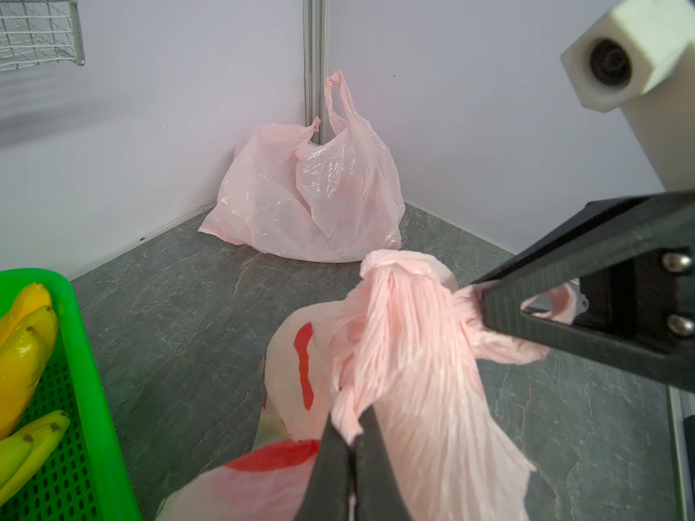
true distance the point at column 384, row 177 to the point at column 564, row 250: 17.8 inches.
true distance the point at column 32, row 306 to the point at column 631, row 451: 24.0 inches.
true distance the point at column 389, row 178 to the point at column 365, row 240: 5.5 inches.
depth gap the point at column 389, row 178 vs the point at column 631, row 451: 8.2 inches.
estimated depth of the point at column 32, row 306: 10.1 inches.
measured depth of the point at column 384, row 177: 20.9 inches.
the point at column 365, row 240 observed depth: 18.1 inches.
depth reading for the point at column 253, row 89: 21.6 inches.
